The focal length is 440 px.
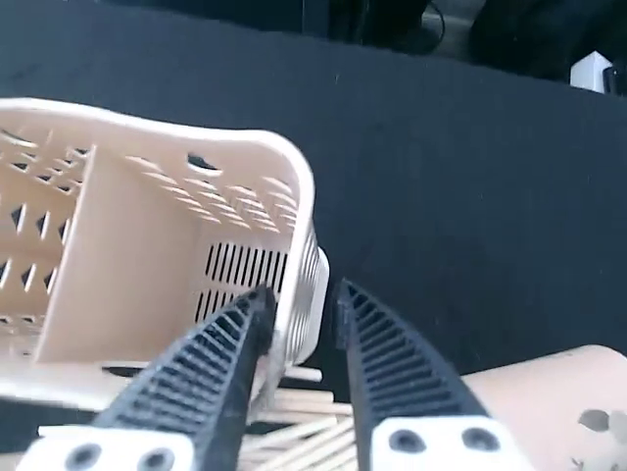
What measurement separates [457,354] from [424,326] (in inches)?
0.92

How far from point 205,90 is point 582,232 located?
11.37 inches

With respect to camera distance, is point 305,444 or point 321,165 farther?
point 321,165

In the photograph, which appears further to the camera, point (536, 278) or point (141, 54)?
point (141, 54)

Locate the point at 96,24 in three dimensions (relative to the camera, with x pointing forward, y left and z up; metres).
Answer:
(0.396, 0.188, 0.182)

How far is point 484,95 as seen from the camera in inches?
13.26

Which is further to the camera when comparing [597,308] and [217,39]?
[217,39]

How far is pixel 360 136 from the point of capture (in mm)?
326

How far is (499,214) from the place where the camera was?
0.294 m

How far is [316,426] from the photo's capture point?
0.235 m

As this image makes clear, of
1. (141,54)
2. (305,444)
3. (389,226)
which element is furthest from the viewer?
(141,54)

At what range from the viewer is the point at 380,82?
34.7cm

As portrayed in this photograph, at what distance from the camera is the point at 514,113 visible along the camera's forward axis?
328mm

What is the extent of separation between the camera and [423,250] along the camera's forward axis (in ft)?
0.937

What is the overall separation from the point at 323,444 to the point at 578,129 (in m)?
0.275

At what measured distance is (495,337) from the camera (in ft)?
0.856

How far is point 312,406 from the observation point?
9.48 inches

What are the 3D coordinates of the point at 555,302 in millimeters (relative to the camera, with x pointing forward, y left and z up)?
(268, -149, -44)

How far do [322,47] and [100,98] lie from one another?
0.184 meters

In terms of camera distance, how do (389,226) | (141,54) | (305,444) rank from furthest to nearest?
1. (141,54)
2. (389,226)
3. (305,444)

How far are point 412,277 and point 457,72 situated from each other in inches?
6.88

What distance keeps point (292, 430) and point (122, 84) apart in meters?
0.293

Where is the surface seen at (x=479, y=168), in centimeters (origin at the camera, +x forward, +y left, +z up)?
(31.0, -11.9, 4.2)
